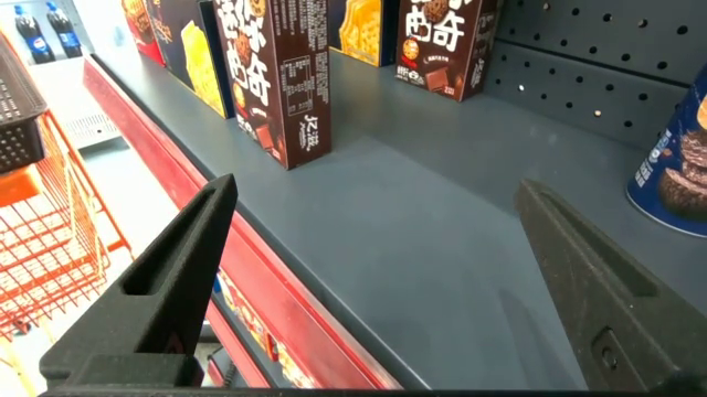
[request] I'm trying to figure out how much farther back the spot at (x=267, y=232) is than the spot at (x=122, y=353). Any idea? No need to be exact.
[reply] The spot at (x=267, y=232) is farther by 18 cm.
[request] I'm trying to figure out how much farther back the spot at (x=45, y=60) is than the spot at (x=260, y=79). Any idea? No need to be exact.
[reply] The spot at (x=45, y=60) is farther by 108 cm.
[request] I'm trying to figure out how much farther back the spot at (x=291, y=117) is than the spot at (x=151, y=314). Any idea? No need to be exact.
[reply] The spot at (x=291, y=117) is farther by 19 cm.
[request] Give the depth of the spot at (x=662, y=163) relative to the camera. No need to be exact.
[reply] 24 cm from the camera.
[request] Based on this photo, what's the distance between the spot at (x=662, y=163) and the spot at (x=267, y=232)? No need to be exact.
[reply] About 26 cm apart.
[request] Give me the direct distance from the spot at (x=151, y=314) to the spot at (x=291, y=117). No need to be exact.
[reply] Estimated: 20 cm.
